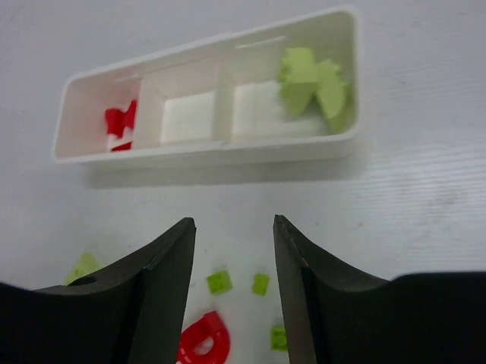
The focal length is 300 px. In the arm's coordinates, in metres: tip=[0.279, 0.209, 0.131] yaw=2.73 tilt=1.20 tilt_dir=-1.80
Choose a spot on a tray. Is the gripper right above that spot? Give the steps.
Tray: at (227, 155)
Where the gripper would land: (295, 241)
Error right in the image ~ -0.037 m
Error up in the image ~ 0.066 m
Image right, in the arm's axes = (cos(yaw), sin(yaw)) = (cos(2.73), sin(2.73)) = (-0.916, 0.400)
Image up, in the arm's axes = (-sin(yaw), cos(yaw)) = (-0.400, -0.916)
Move = error right * image right + error up * image up = -0.037 * (-0.916, 0.400) + 0.066 * (-0.400, -0.916) = (0.007, -0.075) m
New position = tip + move = (0.279, 0.209) + (0.007, -0.075) = (0.286, 0.134) m
Distance to move = sqrt(0.007**2 + (-0.075)**2) = 0.075 m
Lined up (within 0.02 m)? 0.075 >= 0.02, so no
